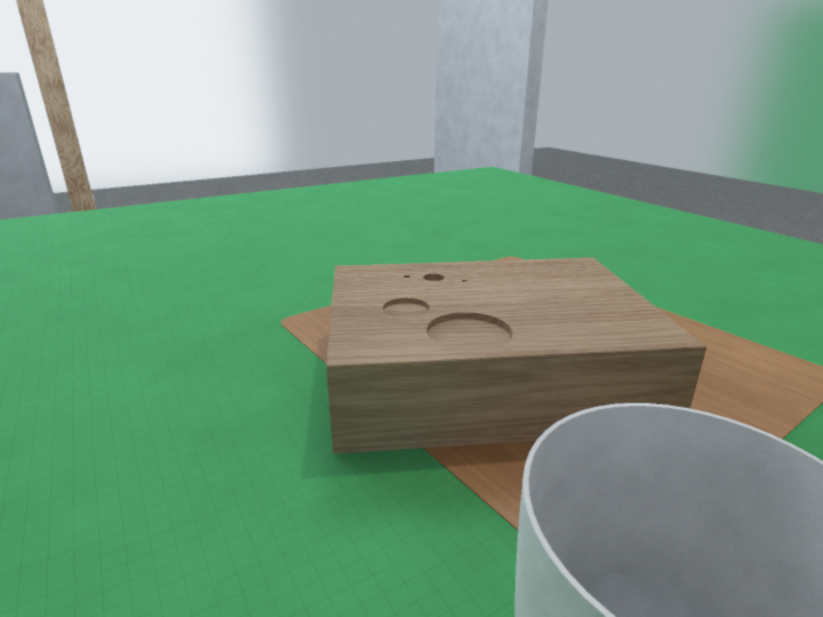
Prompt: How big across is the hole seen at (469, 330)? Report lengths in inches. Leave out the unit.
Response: 1.9

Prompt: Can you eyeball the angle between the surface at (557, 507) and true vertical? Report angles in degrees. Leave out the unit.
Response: 3

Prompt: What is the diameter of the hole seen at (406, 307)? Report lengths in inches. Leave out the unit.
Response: 1.1

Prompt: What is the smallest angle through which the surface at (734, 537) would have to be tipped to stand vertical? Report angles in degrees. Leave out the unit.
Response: 3

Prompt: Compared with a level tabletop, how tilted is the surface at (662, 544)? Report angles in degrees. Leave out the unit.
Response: 86

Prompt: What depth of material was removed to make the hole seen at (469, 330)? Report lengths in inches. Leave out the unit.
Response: 0.2

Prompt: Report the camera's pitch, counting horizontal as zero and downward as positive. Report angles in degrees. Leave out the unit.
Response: 25

